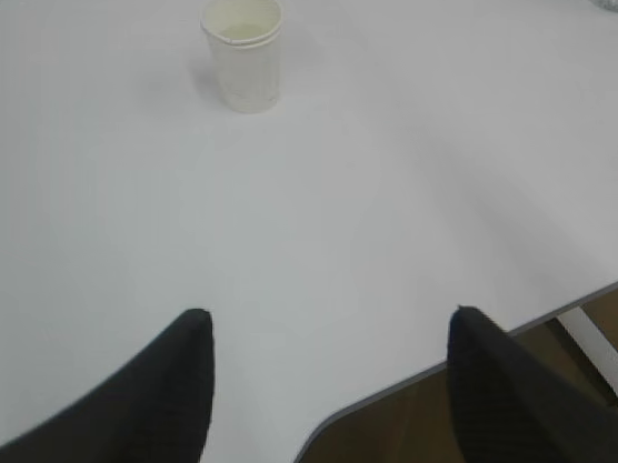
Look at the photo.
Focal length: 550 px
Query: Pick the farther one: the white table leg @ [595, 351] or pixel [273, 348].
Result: the white table leg @ [595, 351]
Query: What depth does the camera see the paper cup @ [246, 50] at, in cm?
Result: around 43.4 cm
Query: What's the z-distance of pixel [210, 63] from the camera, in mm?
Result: around 539 mm
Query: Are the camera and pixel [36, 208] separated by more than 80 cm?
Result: no
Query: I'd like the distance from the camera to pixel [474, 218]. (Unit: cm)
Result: around 42.4 cm
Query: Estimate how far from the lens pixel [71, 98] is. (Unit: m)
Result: around 0.510 m
